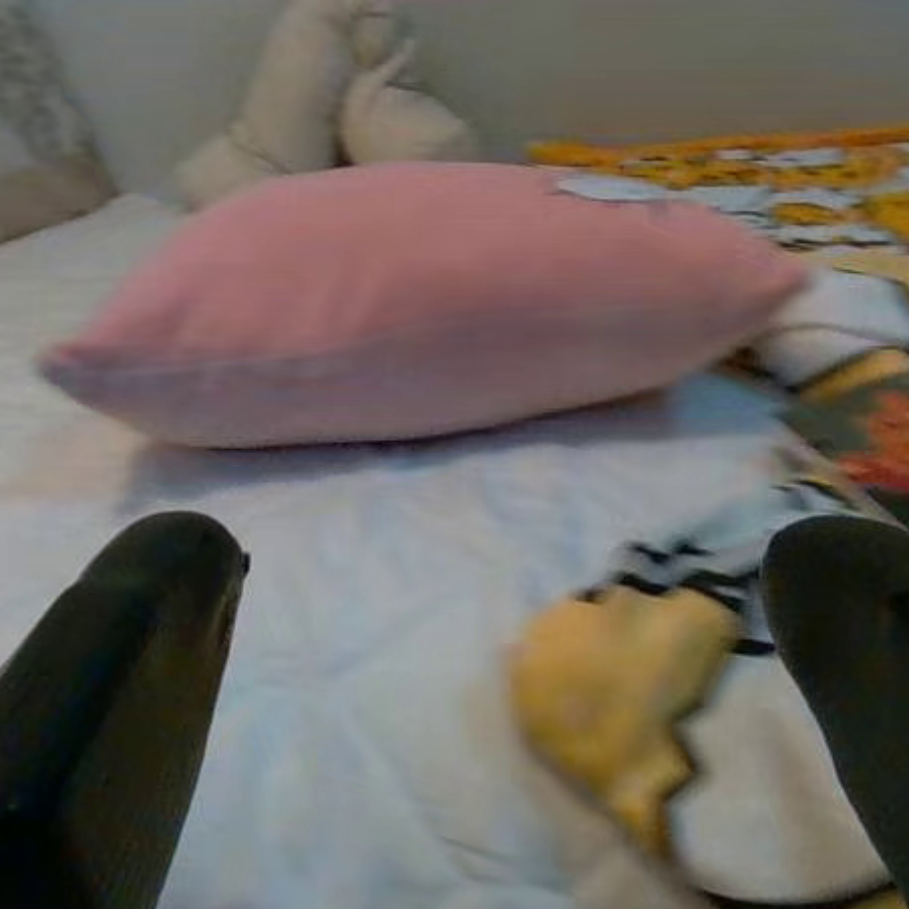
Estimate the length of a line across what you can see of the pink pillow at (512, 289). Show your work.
Real span ≈ 34.8 cm
Edges: (86, 332), (792, 261)
Span in pixels = √((792 - 86)² + (332 - 261)²) = 710 px
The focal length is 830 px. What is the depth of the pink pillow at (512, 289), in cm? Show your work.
Distance from the camera = focal length × real span / span in pixels = 830 × 34.8 / 710 = 40.7 cm
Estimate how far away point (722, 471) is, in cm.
41.7
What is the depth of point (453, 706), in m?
0.307
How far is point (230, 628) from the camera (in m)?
0.101
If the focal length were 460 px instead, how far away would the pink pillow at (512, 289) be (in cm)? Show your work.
Distance from the camera = focal length × real span / span in pixels = 460 × 34.8 / 710 = 22.5 cm
